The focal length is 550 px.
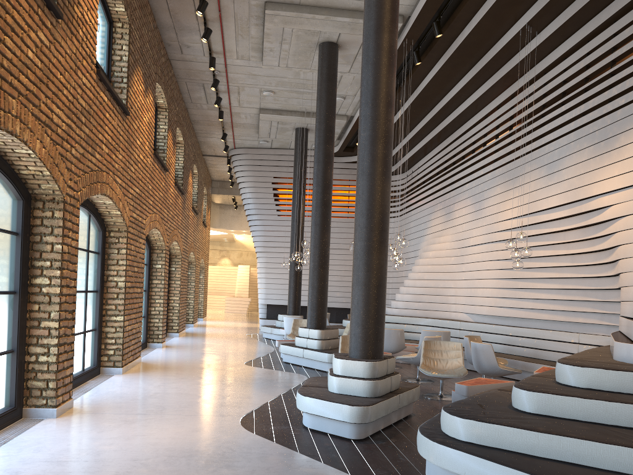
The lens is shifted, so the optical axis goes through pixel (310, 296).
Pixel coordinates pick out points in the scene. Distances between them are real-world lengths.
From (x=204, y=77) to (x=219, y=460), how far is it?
10.3 metres

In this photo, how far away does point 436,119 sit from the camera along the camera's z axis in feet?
42.3

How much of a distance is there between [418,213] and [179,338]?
7.48 m

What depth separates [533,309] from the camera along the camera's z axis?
974 cm

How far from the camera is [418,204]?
613 inches

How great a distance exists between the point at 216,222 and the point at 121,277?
22774 millimetres

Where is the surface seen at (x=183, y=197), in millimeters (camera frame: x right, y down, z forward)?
(-3417, -2662, 14679)

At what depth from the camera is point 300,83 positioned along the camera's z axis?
12.5 m

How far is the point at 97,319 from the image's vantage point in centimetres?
812

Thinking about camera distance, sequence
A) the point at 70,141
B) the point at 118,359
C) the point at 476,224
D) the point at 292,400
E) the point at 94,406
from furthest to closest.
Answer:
the point at 476,224 > the point at 118,359 > the point at 292,400 > the point at 94,406 > the point at 70,141

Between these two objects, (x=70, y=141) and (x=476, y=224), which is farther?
(x=476, y=224)

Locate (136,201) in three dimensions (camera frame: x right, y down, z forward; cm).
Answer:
(-282, -155, 888)

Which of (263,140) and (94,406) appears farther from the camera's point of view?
(263,140)

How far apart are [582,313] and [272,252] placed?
11.6 metres

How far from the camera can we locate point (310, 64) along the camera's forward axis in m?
11.1

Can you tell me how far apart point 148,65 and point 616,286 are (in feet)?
26.9

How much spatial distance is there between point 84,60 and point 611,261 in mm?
7160

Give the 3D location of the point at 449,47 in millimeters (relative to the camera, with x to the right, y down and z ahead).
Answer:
(2541, -4535, 9924)

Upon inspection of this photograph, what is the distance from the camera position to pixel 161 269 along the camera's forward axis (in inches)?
476

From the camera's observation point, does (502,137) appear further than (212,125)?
No

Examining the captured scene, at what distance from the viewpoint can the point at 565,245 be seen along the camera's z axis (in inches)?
341

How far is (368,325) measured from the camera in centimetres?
569

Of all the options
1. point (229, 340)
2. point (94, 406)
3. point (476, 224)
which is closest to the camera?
point (94, 406)
